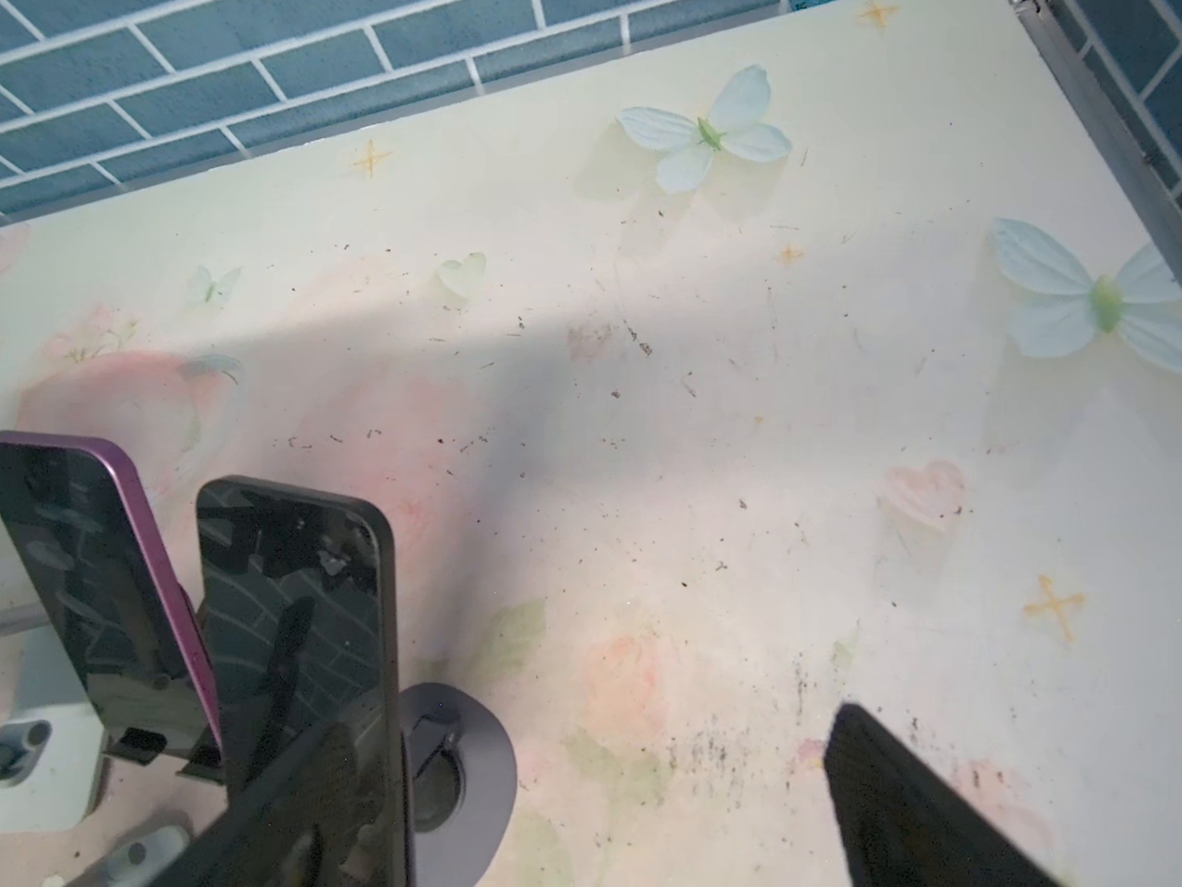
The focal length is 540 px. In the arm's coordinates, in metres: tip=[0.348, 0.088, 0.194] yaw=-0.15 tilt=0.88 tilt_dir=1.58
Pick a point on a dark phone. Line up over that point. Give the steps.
Dark phone: pixel (293, 547)
Where the gripper would land: (653, 695)
Error right in the picture ≈ -0.095 m
Error up in the picture ≈ 0.040 m
Picture right, in the arm's axes = (cos(yaw), sin(yaw)) = (cos(-0.15), sin(-0.15)) = (0.989, -0.149)
Picture up, in the arm's axes = (-sin(yaw), cos(yaw)) = (0.149, 0.989)
Move = error right * picture right + error up * picture up = -0.095 * (0.989, -0.149) + 0.040 * (0.149, 0.989) = (-0.088, 0.054) m
New position = tip + move = (0.348, 0.088) + (-0.088, 0.054) = (0.260, 0.142) m
Distance to move = sqrt((-0.088)^2 + 0.054^2) = 0.103 m
Lined up before the move (within 0.02 m)? 0.103 >= 0.02, so no
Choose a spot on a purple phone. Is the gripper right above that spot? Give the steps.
Purple phone: pixel (63, 483)
Where the gripper would land: (653, 695)
Error right in the picture ≈ -0.212 m
Error up in the picture ≈ 0.069 m
Picture right, in the arm's axes = (cos(yaw), sin(yaw)) = (cos(-0.15), sin(-0.15)) = (0.989, -0.149)
Picture up, in the arm's axes = (-sin(yaw), cos(yaw)) = (0.149, 0.989)
Move = error right * picture right + error up * picture up = -0.212 * (0.989, -0.149) + 0.069 * (0.149, 0.989) = (-0.199, 0.100) m
New position = tip + move = (0.348, 0.088) + (-0.199, 0.100) = (0.149, 0.188) m
Distance to move = sqrt((-0.199)^2 + 0.100^2) = 0.223 m
Lined up (within 0.02 m)? 0.223 >= 0.02, so no
